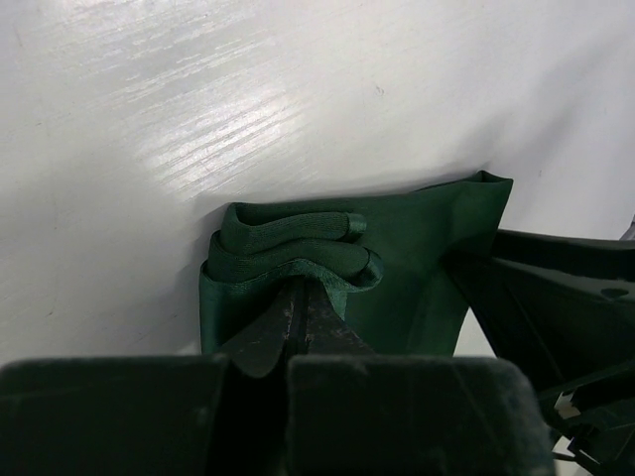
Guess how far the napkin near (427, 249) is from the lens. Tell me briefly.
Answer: Estimated at 202 mm.
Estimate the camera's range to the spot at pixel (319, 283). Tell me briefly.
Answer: Depth: 136 mm.
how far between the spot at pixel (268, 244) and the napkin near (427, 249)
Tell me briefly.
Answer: About 105 mm.
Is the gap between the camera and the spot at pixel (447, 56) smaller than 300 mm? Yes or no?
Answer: yes
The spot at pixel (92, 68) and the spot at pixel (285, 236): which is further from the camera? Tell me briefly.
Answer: The farther one is the spot at pixel (285, 236).
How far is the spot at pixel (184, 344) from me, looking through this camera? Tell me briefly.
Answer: It's about 134 mm away.
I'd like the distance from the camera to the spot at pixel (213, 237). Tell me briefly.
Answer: 122 mm from the camera.
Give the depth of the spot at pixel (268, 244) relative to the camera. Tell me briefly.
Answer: Roughly 126 mm.
